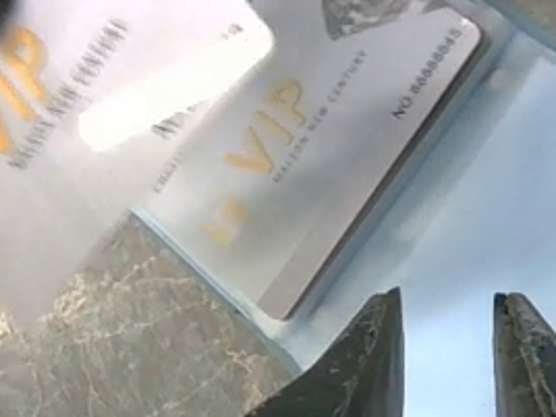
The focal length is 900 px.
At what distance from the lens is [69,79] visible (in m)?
0.157

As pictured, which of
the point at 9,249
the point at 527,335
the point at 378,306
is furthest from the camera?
the point at 9,249

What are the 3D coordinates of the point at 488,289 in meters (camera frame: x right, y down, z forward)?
(0.047, 0.018, 0.193)

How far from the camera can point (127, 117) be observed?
151 mm

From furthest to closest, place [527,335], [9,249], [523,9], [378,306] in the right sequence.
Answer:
[523,9]
[9,249]
[378,306]
[527,335]

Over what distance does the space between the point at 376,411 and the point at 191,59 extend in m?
0.067

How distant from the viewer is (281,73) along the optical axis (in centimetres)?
22.5

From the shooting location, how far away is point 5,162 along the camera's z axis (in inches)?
6.70

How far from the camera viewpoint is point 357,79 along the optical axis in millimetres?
215

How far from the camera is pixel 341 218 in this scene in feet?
0.706

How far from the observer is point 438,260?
0.661 feet

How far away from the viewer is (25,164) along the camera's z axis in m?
0.167

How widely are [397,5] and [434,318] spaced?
74mm

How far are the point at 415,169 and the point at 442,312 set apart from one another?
0.034m

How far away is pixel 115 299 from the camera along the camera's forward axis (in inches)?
10.43

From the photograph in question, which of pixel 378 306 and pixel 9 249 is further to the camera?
pixel 9 249

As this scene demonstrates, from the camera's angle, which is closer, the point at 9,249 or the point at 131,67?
the point at 131,67

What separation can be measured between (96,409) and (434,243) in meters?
0.115

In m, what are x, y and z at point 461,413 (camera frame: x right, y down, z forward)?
(0.040, 0.045, 0.191)

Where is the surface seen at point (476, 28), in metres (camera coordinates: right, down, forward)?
(0.046, -0.042, 0.202)

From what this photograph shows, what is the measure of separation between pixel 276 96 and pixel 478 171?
0.055 metres

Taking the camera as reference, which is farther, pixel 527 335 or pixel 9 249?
pixel 9 249

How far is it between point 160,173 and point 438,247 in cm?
7.7
